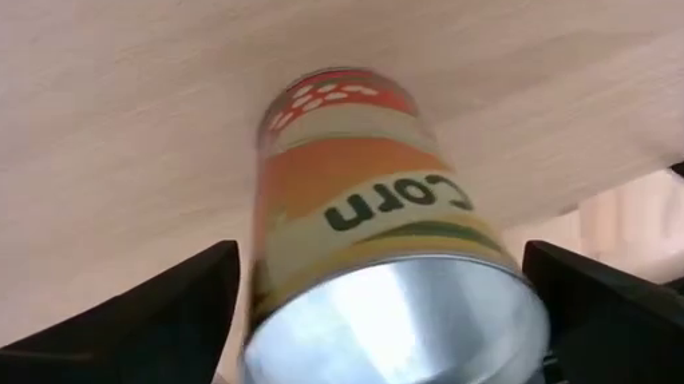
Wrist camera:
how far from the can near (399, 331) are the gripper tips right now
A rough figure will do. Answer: 25 millimeters
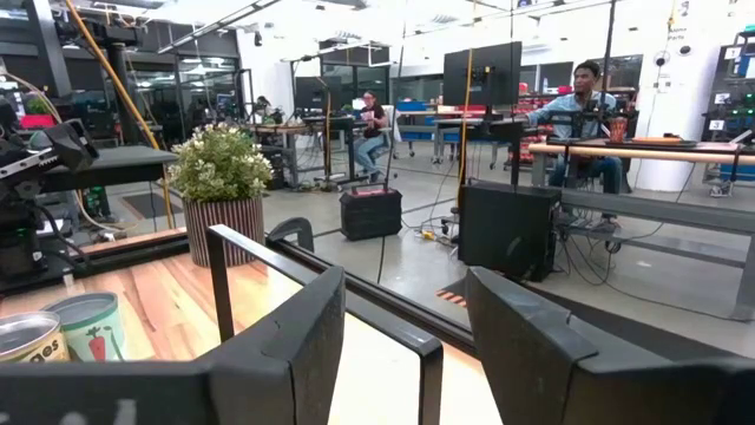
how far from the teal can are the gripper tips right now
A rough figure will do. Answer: 387 millimeters
